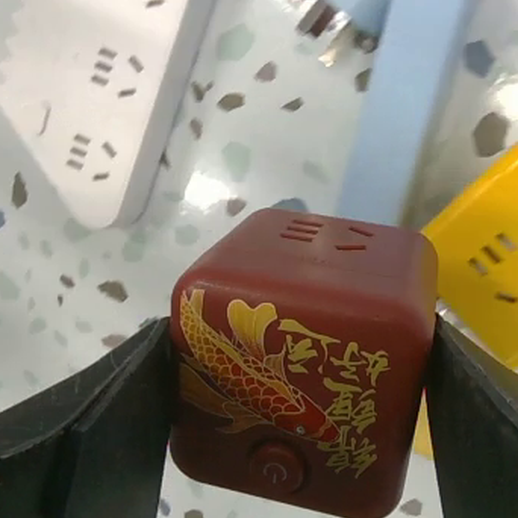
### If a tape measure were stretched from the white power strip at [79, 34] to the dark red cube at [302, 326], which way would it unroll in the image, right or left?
Right

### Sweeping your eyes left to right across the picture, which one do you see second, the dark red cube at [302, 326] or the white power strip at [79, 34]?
The dark red cube

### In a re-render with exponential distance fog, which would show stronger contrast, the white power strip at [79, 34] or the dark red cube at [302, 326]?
The dark red cube

